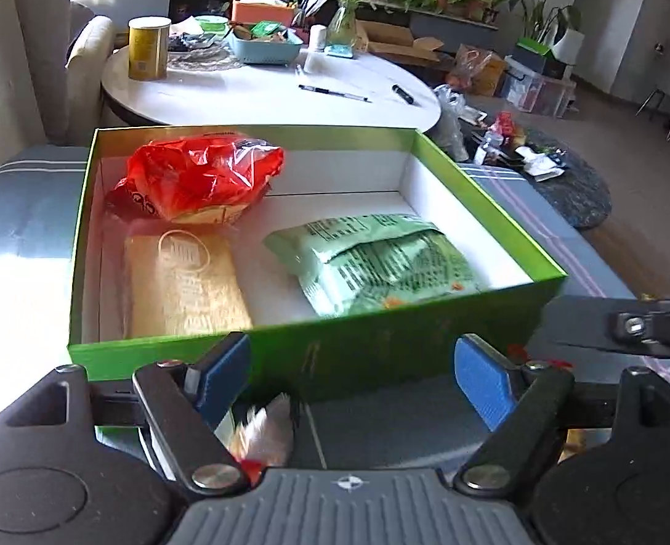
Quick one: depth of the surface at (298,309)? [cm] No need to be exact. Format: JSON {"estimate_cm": 28}
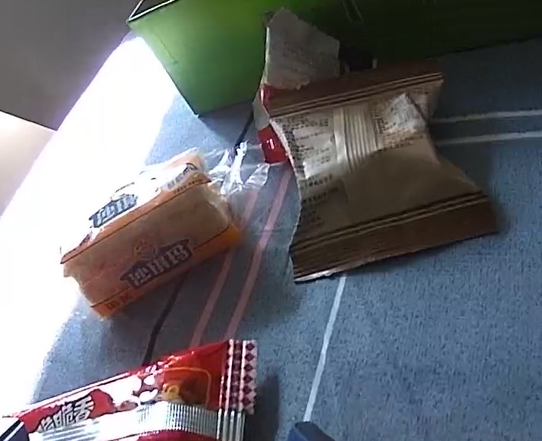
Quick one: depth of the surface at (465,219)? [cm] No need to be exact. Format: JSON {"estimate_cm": 17}
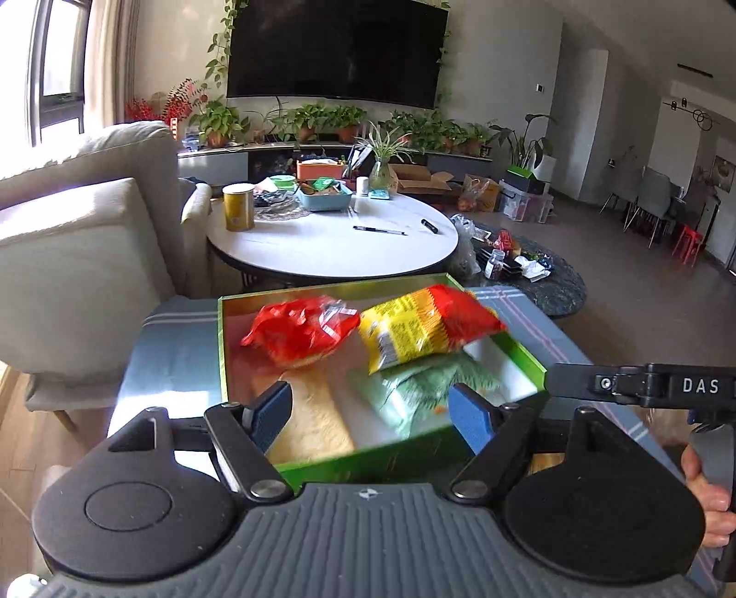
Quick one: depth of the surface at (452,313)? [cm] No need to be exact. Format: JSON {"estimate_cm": 31}
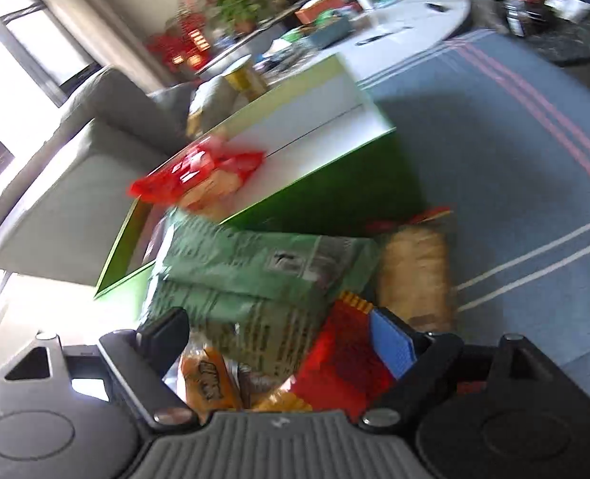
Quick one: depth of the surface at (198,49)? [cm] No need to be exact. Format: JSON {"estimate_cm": 203}
